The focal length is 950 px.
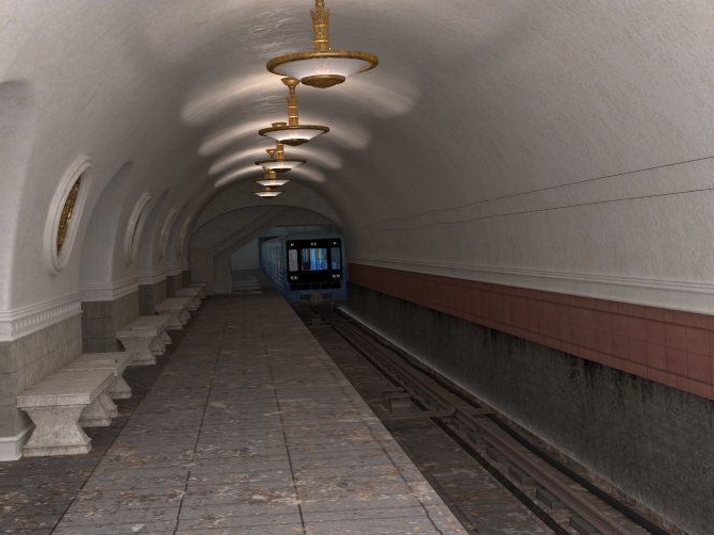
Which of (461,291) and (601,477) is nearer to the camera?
(601,477)

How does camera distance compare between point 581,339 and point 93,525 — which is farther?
point 581,339

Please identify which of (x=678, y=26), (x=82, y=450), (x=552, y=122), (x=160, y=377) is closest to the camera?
(x=678, y=26)

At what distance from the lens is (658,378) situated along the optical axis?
8.67 meters

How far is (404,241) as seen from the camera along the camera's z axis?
69.8 ft

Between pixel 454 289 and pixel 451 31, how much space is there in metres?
7.92

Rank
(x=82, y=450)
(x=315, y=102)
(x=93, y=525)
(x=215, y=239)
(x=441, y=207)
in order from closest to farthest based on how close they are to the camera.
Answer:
1. (x=93, y=525)
2. (x=82, y=450)
3. (x=315, y=102)
4. (x=441, y=207)
5. (x=215, y=239)

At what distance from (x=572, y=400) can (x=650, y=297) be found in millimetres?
2856

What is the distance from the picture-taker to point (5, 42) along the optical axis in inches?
214

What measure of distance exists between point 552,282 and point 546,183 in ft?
4.18

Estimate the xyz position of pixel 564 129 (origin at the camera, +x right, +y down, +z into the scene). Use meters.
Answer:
(2.05, -1.37, 9.45)

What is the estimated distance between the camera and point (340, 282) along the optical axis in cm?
3262

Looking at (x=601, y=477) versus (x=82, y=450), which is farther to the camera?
(x=601, y=477)

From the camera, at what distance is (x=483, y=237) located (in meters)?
14.3

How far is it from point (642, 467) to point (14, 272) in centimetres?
613

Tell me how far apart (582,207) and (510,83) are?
150 centimetres

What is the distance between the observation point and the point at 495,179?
12.6 m

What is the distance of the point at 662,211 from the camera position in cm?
820

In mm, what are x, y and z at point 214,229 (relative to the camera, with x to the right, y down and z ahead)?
(-5005, -1329, 33002)

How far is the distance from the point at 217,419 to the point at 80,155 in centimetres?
291

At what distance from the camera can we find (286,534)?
5.48 meters

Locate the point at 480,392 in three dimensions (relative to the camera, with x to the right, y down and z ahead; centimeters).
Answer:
(200, 204, 1567)

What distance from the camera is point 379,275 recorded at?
84.5 ft
